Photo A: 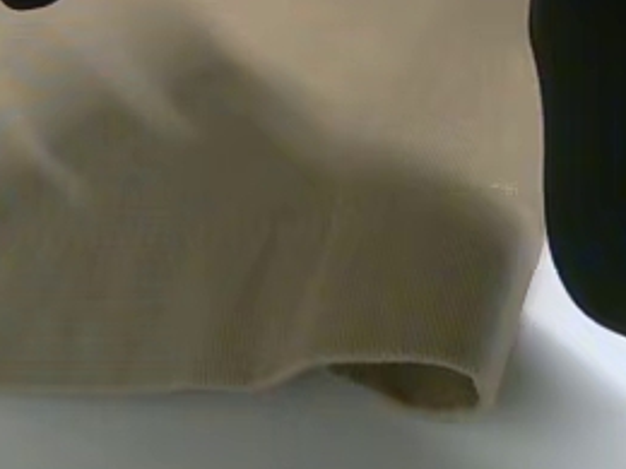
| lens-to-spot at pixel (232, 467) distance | 149 mm |
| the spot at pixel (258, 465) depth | 149 mm |
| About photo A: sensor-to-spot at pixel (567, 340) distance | 157 mm |
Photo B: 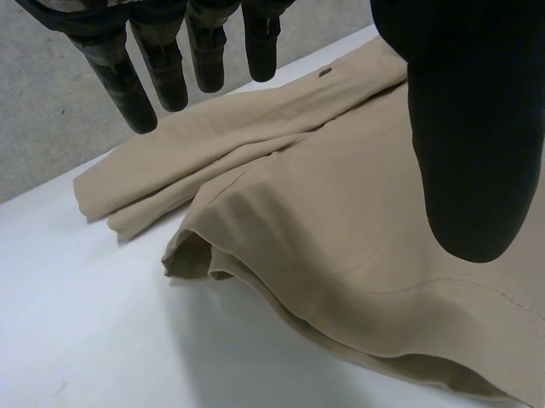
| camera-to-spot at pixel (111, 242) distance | 321 mm |
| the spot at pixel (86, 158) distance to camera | 661 mm |
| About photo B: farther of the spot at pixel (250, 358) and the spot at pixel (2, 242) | the spot at pixel (2, 242) |
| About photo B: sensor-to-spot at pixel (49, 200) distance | 506 mm |
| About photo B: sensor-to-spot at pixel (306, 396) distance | 147 mm |
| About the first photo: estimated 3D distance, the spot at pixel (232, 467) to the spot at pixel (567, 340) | 57 mm |
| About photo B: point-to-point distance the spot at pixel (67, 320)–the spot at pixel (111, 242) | 92 mm |
